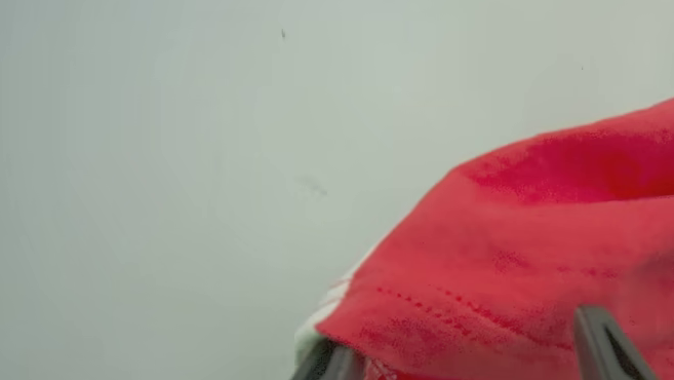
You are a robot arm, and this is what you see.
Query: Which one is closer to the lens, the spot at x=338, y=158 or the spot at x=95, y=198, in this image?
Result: the spot at x=95, y=198
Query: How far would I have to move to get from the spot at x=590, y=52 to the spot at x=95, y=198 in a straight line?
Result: around 78.1 centimeters
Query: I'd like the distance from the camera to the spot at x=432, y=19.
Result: around 66.8 centimeters
